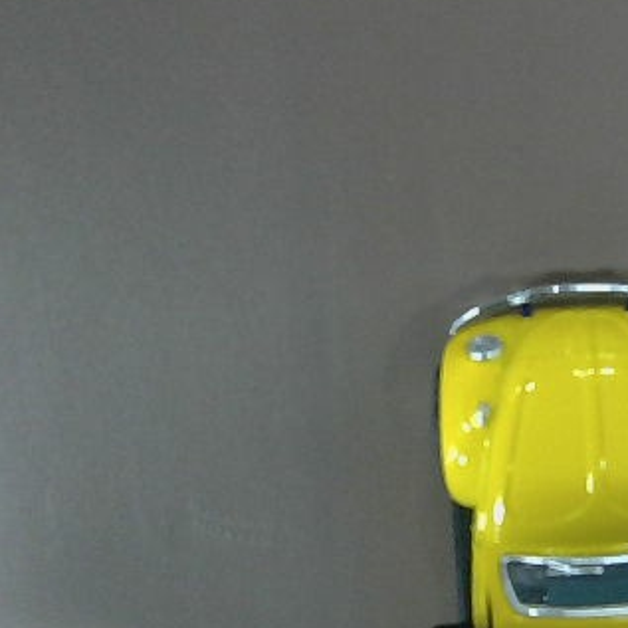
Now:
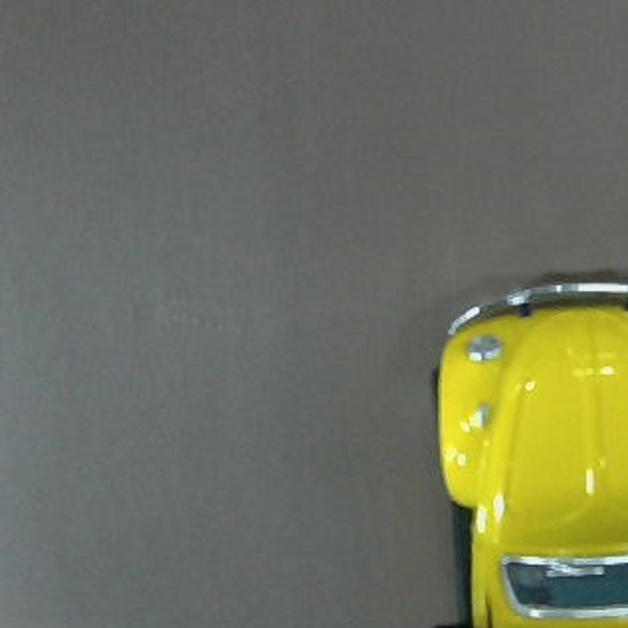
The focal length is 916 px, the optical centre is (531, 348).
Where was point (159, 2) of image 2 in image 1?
[194, 241]
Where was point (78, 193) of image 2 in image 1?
[116, 420]
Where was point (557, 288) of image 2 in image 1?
moved
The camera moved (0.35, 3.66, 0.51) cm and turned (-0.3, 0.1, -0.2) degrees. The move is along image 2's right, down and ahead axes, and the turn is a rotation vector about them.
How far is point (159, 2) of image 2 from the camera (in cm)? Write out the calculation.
In image 1: (194, 241)
Lens distortion: small
Corrected for the turn = (194, 241) rotated by (0.3, -0.1, 0.2) degrees = (192, 235)
Disparity in y = 235 − 2 = 233 px
Pixels from centre = 235 − 348 = -113 px
Depth = (focal length × move down − pixels from centre × move ahead) / disparity = (916 × 3.66 − (-113) × 0.51) / 233 = (3352.56 − (-57.63)) / 233 = 3410.19 / 233 = 14.6 cm
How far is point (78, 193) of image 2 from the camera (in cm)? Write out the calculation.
In image 1: (116, 420)
Lens distortion: small
Corrected for the turn = (116, 420) rotated by (0.3, -0.1, 0.2) degrees = (114, 414)
Disparity in y = 414 − 193 = 221 px
Pixels from centre = 414 − 348 = 66 px
Depth = (focal length × move down − pixels from centre × move ahead) / disparity = (916 × 3.66 − 66 × 0.51) / 221 = (3352.56 − 33.66) / 221 = 3318.9 / 221 = 15.0 cm
